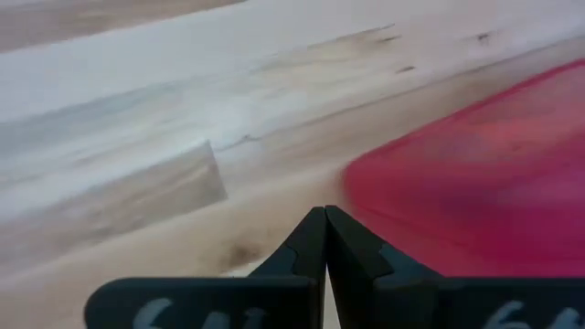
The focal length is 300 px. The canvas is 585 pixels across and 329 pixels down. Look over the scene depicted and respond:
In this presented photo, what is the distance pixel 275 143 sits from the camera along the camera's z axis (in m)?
0.200

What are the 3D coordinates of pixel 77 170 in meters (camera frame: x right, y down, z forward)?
(-0.133, 0.002, 0.178)

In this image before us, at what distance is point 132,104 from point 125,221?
74 mm

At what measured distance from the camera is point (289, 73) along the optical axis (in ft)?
0.682

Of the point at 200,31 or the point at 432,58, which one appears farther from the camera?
the point at 432,58

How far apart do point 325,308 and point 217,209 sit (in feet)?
0.309

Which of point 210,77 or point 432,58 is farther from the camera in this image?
point 432,58

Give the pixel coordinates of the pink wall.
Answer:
[483, 174]

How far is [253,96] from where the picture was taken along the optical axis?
0.662 feet

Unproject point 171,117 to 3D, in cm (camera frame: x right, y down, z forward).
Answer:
(-8.0, -3.3, 19.1)

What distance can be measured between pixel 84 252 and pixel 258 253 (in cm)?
10.2

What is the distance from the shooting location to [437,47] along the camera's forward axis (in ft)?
0.751

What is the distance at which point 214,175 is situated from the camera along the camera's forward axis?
19.0cm

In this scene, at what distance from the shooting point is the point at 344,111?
0.689 ft

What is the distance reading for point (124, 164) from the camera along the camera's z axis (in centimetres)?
18.3

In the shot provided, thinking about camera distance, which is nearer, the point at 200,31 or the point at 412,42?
the point at 200,31

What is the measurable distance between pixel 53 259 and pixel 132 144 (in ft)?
0.259

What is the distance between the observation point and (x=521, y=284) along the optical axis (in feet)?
0.114
